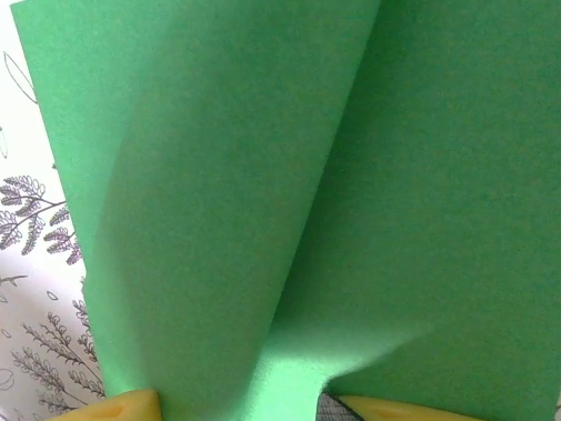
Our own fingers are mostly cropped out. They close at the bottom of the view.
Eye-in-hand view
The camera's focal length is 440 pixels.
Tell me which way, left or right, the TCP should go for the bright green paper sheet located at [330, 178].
Right.
